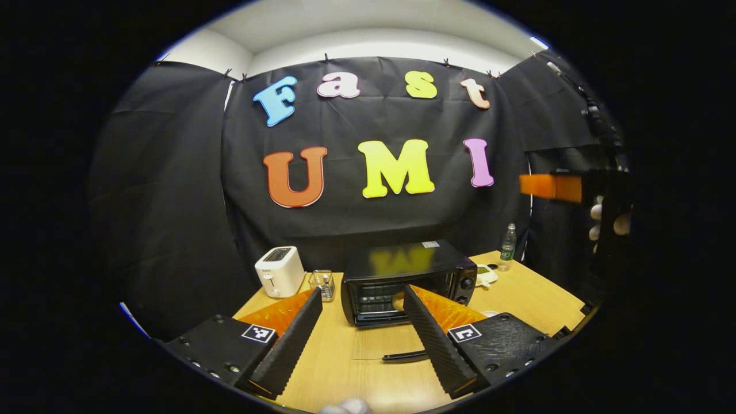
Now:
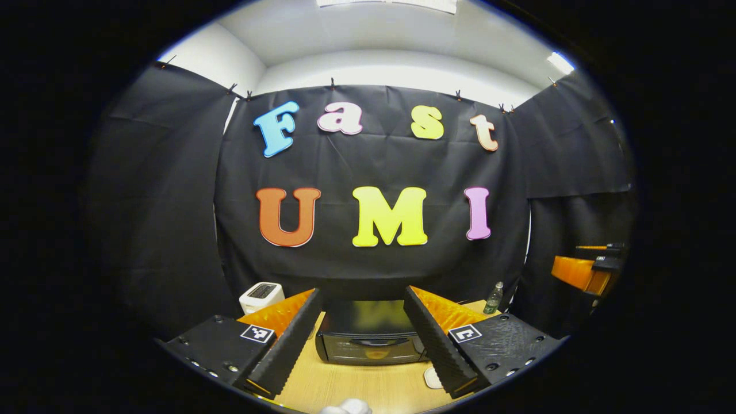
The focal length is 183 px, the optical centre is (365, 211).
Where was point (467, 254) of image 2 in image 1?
[474, 201]
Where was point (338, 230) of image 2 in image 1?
[347, 184]
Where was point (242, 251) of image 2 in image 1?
[254, 219]
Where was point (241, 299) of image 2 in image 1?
[257, 265]
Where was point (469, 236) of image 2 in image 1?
[474, 183]
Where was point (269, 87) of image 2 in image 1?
[262, 68]
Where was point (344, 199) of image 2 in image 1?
[350, 154]
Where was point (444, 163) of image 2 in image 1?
[441, 118]
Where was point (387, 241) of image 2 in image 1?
[396, 190]
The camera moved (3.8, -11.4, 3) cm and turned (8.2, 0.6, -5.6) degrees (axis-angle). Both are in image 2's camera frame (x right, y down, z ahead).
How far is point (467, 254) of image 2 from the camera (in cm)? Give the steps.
In image 1: (474, 201)
Lens distortion: too large to triangulate
Depth ≈ 74.7 cm
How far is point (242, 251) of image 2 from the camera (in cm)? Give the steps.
In image 1: (254, 219)
Lens distortion: too large to triangulate
Depth ≈ 67.7 cm
